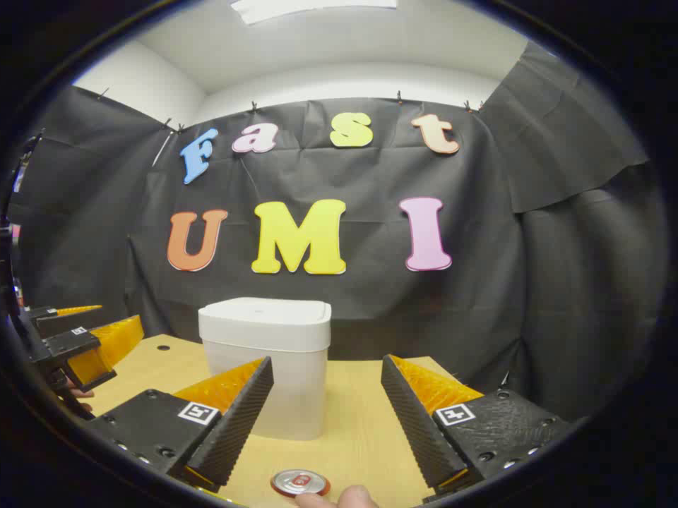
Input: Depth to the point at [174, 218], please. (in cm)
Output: 84.0 centimeters
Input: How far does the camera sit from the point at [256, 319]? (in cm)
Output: 27.1 centimeters
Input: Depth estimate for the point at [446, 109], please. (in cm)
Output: 81.0 centimeters
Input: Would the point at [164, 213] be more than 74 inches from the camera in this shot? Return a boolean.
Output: false
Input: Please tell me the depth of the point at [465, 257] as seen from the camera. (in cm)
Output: 71.9 centimeters
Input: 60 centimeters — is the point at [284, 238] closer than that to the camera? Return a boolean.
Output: false
